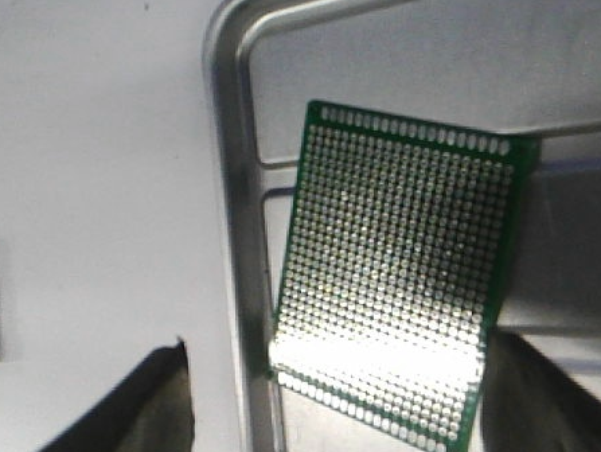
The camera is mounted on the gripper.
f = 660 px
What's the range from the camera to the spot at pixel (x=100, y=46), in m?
0.221
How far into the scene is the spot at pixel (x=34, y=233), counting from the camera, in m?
0.250
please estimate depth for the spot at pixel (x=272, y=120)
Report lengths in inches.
7.2
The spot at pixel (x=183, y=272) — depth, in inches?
8.3
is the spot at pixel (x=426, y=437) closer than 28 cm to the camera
Yes.
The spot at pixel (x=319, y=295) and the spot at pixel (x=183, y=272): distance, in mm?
53
